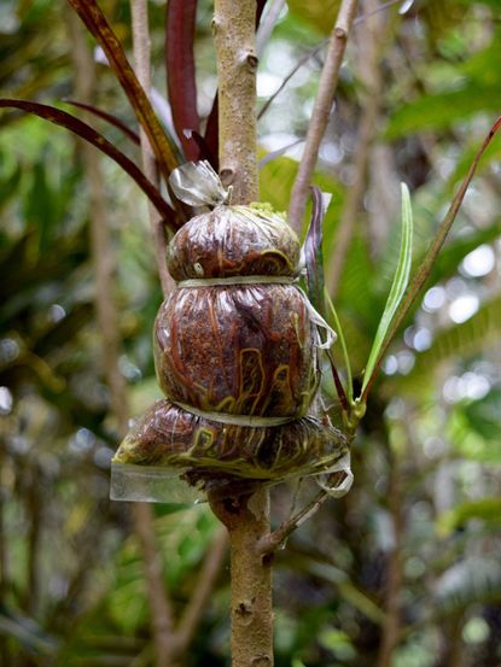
What's the camera depth reading for the plastic wrap at (231, 363)? (in m) Leave out the unit.
=> 0.612
What's the camera depth reading for the green leaf at (395, 285)? (in m) Leave out the unit.
=> 0.666
What's the camera depth reading for the wrapped root ball at (229, 445)? (in m) Leave out the unit.
=> 0.616
What's the camera depth reading for the narrow pointed leaf at (318, 278)? (in m) Leave out the unit.
=> 0.650
What's the camera depth reading for pixel (244, 128)? (in m) Leave out the unit.
=> 0.693
